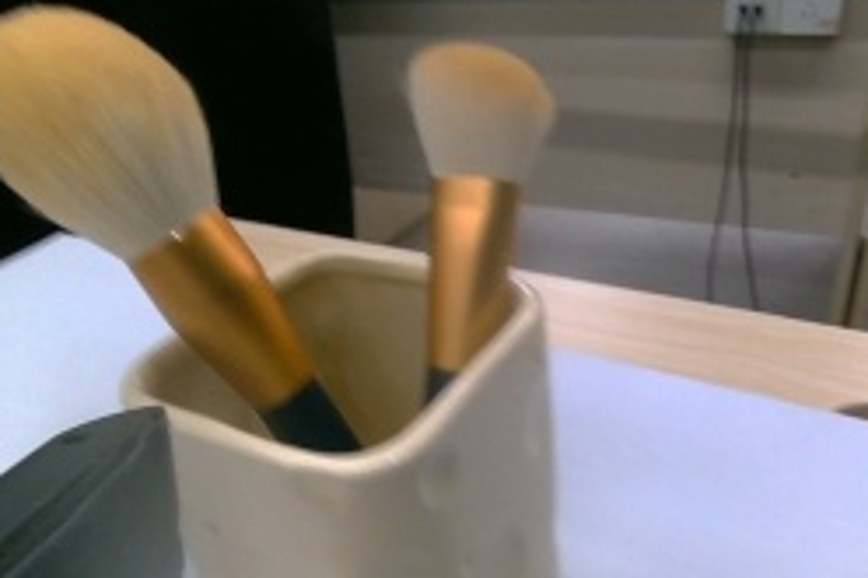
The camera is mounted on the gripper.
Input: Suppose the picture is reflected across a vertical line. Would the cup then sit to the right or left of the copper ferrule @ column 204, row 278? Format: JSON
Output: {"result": "left"}
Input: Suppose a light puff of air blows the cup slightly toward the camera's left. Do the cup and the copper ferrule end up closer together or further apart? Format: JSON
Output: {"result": "closer together"}
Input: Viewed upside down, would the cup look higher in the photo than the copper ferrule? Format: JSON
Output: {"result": "yes"}
